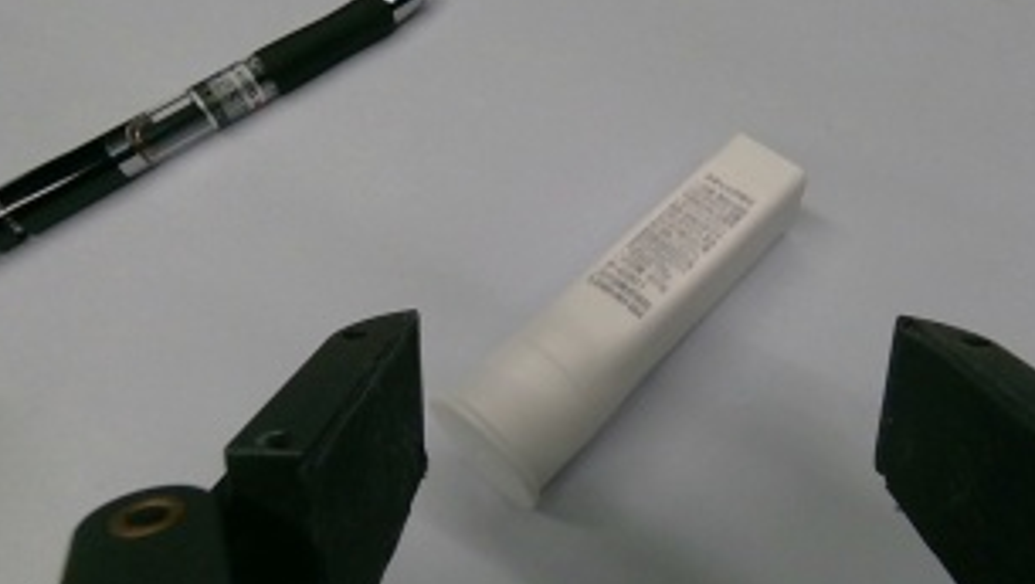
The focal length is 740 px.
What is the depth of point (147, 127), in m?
0.181
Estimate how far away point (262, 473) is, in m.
0.065
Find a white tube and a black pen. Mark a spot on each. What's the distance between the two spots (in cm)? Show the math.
White tube: at (524, 415), depth ≈ 12.5 cm
Black pen: at (8, 212), depth ≈ 16.9 cm
Difference across the image ≈ 12.9 cm
Depth difference = 16.9 - 12.5 = 4.4 cm
Straight-line distance = sqrt(difference across the image^2 + depth difference^2) = sqrt(12.9^2 + 4.4^2) = 13.6 cm
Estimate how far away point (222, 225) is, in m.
0.177
